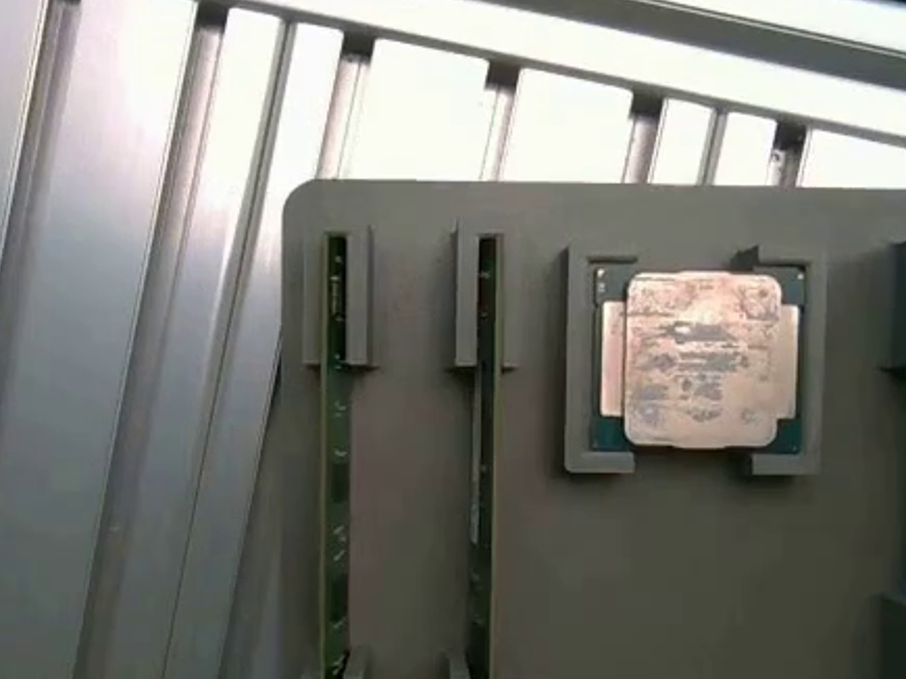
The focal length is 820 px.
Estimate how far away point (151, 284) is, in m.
0.222
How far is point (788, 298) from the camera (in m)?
0.203
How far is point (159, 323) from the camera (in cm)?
22.3
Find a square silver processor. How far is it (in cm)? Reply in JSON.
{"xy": [711, 336], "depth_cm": 20.1}
